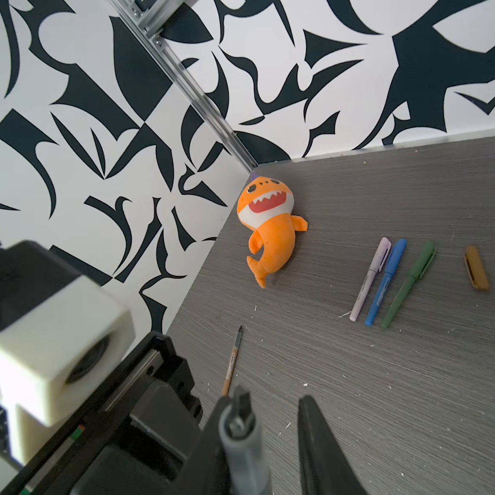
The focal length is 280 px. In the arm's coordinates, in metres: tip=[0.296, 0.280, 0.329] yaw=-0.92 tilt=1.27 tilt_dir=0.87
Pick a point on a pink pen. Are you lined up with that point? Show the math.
Pink pen: at (371, 279)
Spot straight below the gripper: (441, 480)
Gap right in the image ≈ -0.007 m
Gap up in the image ≈ 0.232 m
Image right, in the arm's axes = (cos(yaw), sin(yaw)) = (cos(-0.92), sin(-0.92)) = (0.606, -0.796)
Image up, in the arm's axes = (-sin(yaw), cos(yaw)) = (0.796, 0.606)
Move = gap right × image right + gap up × image up = -0.007 × (0.606, -0.796) + 0.232 × (0.796, 0.606) = (0.180, 0.146) m
Target = tip + move = (0.296, 0.280) + (0.180, 0.146) = (0.476, 0.426) m
Length of the move = √(0.180² + 0.146²) = 0.232 m
Lined up (within 0.02 m)? 0.232 ≥ 0.02, so no
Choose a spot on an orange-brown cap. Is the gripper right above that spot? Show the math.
Orange-brown cap: at (476, 267)
Spot straight below the gripper: (441, 480)
Gap right in the image ≈ 0.122 m
Gap up in the image ≈ 0.195 m
Image right, in the arm's axes = (cos(yaw), sin(yaw)) = (cos(-0.92), sin(-0.92)) = (0.606, -0.796)
Image up, in the arm's axes = (-sin(yaw), cos(yaw)) = (0.796, 0.606)
Move = gap right × image right + gap up × image up = 0.122 × (0.606, -0.796) + 0.195 × (0.796, 0.606) = (0.229, 0.021) m
Target = tip + move = (0.296, 0.280) + (0.229, 0.021) = (0.525, 0.301) m
Length of the move = √(0.229² + 0.021²) = 0.230 m
Lined up (within 0.02 m)? 0.230 ≥ 0.02, so no
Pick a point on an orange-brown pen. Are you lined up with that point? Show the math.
Orange-brown pen: at (232, 360)
Spot straight below the gripper: (441, 480)
Gap right in the image ≈ -0.283 m
Gap up in the image ≈ 0.179 m
Image right, in the arm's axes = (cos(yaw), sin(yaw)) = (cos(-0.92), sin(-0.92)) = (0.606, -0.796)
Image up, in the arm's axes = (-sin(yaw), cos(yaw)) = (0.796, 0.606)
Move = gap right × image right + gap up × image up = -0.283 × (0.606, -0.796) + 0.179 × (0.796, 0.606) = (-0.029, 0.334) m
Target = tip + move = (0.296, 0.280) + (-0.029, 0.334) = (0.267, 0.614) m
Length of the move = √((-0.029)² + 0.334²) = 0.335 m
Lined up (within 0.02 m)? 0.335 ≥ 0.02, so no
